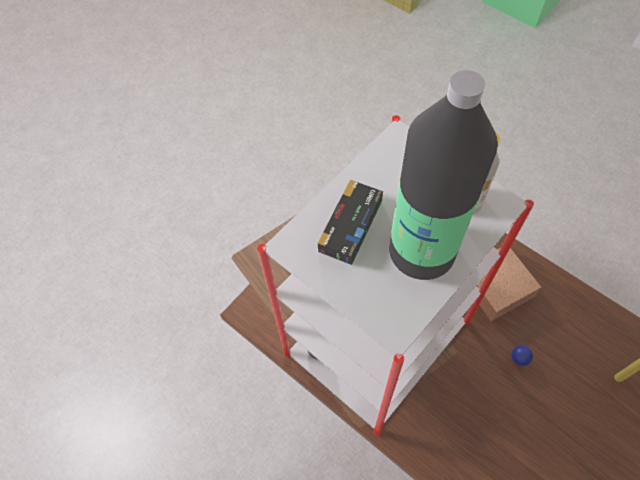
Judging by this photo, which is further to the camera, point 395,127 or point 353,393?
point 353,393

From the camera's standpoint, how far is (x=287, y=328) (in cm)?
105.6

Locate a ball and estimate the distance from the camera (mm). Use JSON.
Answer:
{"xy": [522, 355], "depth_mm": 1142}

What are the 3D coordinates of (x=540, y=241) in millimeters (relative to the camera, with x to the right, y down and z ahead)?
(735, 5, 1990)

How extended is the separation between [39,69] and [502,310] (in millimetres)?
2117

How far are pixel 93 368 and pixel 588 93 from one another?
2.021 metres

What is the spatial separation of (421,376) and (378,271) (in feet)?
1.518

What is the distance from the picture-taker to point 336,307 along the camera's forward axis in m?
0.751

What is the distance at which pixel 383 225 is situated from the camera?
806 mm

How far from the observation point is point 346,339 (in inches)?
34.92

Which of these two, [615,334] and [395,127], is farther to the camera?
[615,334]

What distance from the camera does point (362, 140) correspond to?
2210 millimetres

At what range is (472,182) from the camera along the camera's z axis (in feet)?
1.889

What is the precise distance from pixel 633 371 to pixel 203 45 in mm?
2021

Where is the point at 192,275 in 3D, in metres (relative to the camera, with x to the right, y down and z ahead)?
(-0.420, 0.117, 1.965)

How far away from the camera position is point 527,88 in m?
2.307

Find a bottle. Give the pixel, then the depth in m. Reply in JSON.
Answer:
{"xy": [442, 179], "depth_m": 0.568}

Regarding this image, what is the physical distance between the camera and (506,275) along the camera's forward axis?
1.208 m

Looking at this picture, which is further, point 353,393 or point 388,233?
point 353,393
